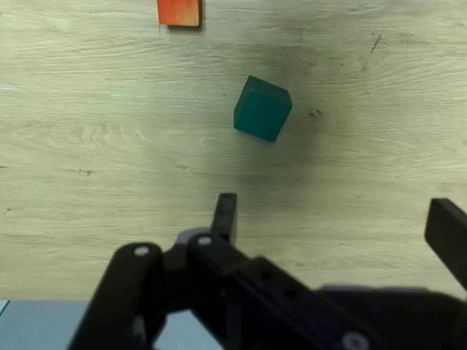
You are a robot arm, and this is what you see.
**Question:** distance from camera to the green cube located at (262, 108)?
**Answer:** 38 cm

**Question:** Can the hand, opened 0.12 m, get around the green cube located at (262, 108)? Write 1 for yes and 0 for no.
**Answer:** 1

